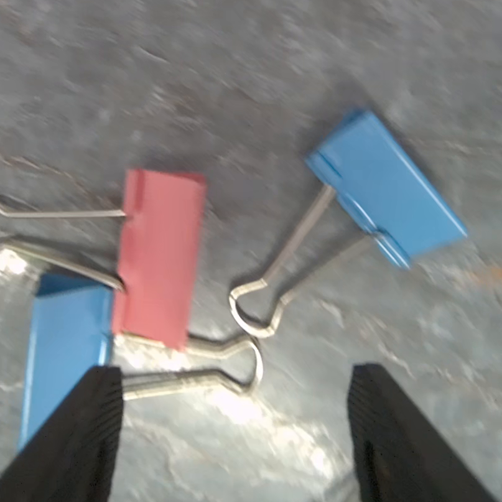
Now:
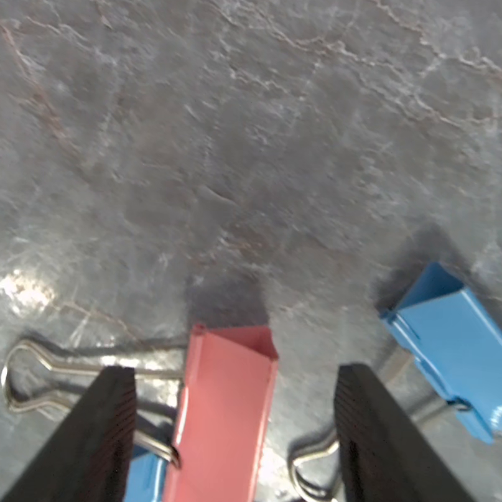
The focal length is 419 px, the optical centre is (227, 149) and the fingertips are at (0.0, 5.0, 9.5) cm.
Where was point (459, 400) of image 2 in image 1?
[380, 231]
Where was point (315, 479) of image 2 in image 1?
[254, 311]
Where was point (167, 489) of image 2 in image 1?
[114, 314]
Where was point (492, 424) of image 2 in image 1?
[411, 254]
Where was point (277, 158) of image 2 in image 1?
[203, 19]
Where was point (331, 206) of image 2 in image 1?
[256, 61]
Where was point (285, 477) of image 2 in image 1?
[227, 311]
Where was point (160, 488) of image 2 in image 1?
[108, 314]
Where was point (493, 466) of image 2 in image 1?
[415, 294]
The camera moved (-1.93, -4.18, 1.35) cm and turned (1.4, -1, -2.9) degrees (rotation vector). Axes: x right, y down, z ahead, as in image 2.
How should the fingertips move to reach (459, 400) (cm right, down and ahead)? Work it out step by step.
Match in image 1: (380, 231)
Lens distortion: small
With the camera's turn undone = (380, 231) rotated by (-1.4, 1, 2.9) degrees = (385, 250)
Shift in y = 250 - 400 = -150 px
Pixels from centre = 250 - 149 = 101 px
Depth = (focal length * move down - pixels from centre * move ahead) / shift = (419 * (-4.18) - 101 * 1.35) / (-150) = (-1751.42 - 136.35) / (-150) = -1887.77 / (-150) = 12.6 cm
Right of the camera ≈ 7.0 cm
Down from the camera ≈ 7.1 cm
Offset = (right, down, depth) - fingertips = (7.0, 7.1, 12.6) - (0.0, 5.0, 9.5) = (7.0, 2.1, 3.1) cm
Between the fingers? no
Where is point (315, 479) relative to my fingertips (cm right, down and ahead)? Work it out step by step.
Match in image 1: (254, 311)
Lens distortion: small
With the camera's turn undone = (254, 311) rotated by (-1.4, 1, 2.9) degrees = (253, 324)
Shift in y = 324 - 479 = -155 px
Pixels from centre = 324 - 149 = 175 px
Depth = (focal length * move down - pixels from centre * move ahead) / shift = (419 * (-4.18) - 175 * 1.35) / (-155) = (-1751.42 - 236.25) / (-155) = -1987.67 / (-155) = 12.8 cm
Right of the camera ≈ 2.7 cm
Down from the camera ≈ 9.4 cm
Offset = (right, down, depth) - fingertips = (2.7, 9.4, 12.8) - (0.0, 5.0, 9.5) = (2.7, 4.4, 3.3) cm
Between the fingers? no
